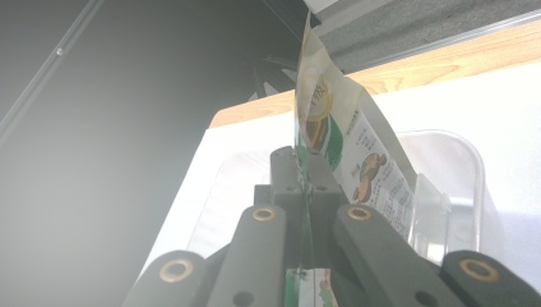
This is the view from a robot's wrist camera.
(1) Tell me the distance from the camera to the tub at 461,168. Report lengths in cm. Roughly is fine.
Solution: Somewhere near 15 centimetres.
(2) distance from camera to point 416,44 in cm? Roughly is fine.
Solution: Maybe 116 centimetres.
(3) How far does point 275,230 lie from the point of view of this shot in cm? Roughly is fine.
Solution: Looks like 6 centimetres.
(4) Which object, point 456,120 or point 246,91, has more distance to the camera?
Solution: Point 246,91 is the more distant one.
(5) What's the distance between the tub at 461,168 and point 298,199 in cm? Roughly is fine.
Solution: About 12 centimetres, straight-line.
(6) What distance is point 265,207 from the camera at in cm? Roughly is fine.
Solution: That's 7 centimetres.
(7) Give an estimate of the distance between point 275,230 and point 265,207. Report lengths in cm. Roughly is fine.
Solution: My estimate is 1 centimetre.
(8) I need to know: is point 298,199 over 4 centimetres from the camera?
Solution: yep
